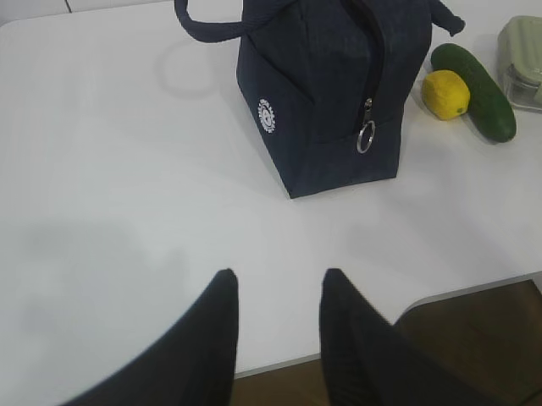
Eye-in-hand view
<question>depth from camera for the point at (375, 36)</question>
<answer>31.4 cm</answer>
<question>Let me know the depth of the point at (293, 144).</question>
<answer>38.1 cm</answer>
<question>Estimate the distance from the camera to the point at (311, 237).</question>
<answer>39.8 cm</answer>
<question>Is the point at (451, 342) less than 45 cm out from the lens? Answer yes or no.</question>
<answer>yes</answer>
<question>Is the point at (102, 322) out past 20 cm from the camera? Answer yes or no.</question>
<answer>yes</answer>
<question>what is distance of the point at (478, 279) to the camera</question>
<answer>37.6 cm</answer>
